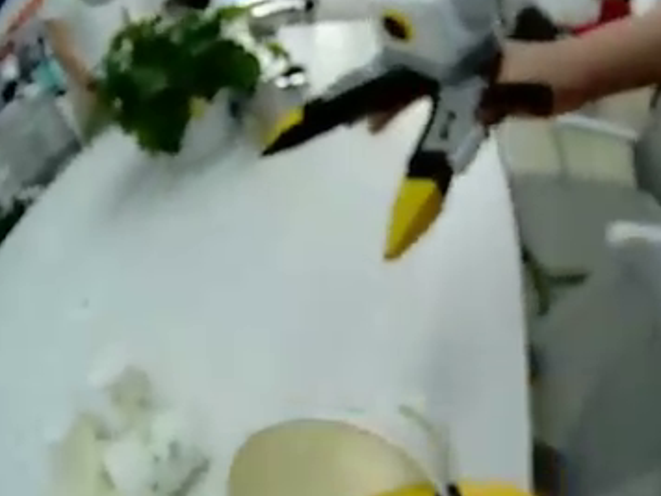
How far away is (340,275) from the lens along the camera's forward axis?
456 millimetres

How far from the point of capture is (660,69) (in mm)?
214

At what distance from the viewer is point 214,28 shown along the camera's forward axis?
1.975 feet

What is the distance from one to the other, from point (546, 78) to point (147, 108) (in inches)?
23.76

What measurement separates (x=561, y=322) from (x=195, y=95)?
0.659m

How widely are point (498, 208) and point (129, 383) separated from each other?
19.12 inches

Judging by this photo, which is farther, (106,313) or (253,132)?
(253,132)

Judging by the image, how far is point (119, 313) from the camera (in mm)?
489

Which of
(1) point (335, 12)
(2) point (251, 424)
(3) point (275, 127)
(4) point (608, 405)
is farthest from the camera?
(1) point (335, 12)

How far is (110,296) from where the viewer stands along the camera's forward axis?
1.707 ft

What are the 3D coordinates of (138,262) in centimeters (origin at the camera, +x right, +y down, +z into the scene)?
(-30.0, 1.0, 55.8)

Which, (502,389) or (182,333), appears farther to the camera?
(182,333)

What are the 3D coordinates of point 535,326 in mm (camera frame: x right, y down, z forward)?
(204, 76, 350)

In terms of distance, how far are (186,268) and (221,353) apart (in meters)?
0.164

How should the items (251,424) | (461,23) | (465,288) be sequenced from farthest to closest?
(465,288), (251,424), (461,23)

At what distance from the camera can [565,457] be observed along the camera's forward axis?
10.09 inches

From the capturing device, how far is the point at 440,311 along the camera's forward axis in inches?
15.45

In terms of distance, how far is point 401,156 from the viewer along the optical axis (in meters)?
0.630

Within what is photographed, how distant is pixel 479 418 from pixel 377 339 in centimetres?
12.8

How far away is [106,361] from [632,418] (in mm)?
456

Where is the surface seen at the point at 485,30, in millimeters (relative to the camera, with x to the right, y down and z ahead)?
(87, -144, 213)

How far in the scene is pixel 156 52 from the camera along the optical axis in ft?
1.835

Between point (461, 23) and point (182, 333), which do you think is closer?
point (461, 23)
